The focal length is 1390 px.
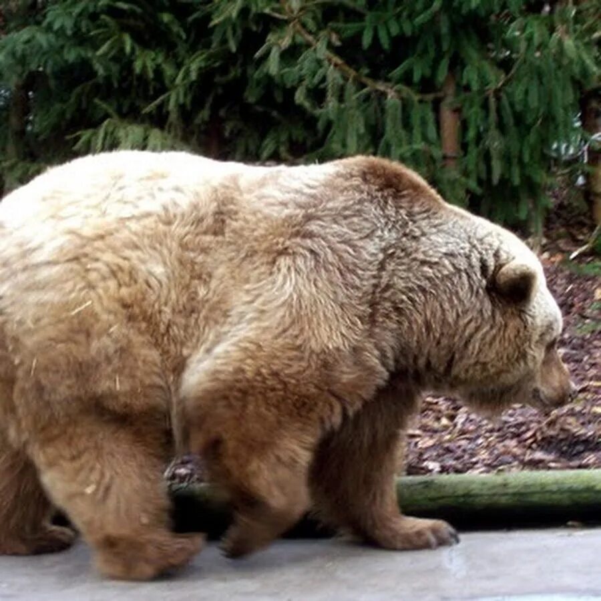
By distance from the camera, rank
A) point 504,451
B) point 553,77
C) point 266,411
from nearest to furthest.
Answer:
1. point 266,411
2. point 504,451
3. point 553,77

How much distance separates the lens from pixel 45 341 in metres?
4.71

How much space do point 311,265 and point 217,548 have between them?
4.23ft

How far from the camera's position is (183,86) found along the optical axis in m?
8.90

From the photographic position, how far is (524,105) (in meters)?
8.71

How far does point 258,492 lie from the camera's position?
186 inches

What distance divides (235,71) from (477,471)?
3.70m

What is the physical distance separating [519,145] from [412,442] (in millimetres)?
2783

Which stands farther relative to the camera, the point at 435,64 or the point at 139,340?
the point at 435,64

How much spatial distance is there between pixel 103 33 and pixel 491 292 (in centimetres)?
434

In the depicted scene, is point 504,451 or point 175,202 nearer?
point 175,202

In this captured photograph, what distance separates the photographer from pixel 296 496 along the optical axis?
4809 mm

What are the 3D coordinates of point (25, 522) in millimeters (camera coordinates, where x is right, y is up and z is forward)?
(-1058, -853, 5344)

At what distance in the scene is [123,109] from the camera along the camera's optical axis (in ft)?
30.2

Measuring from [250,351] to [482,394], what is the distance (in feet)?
3.85

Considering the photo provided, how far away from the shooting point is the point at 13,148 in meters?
9.53

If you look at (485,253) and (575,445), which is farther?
(575,445)

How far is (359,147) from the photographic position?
8805mm

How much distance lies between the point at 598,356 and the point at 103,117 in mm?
3696

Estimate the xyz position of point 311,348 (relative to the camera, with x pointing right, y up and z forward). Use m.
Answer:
(0.04, -0.17, 4.77)

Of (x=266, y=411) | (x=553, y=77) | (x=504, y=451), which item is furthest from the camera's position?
(x=553, y=77)

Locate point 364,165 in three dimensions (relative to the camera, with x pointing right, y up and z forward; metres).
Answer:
(0.24, 0.51, 5.22)

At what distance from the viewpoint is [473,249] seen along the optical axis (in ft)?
17.1
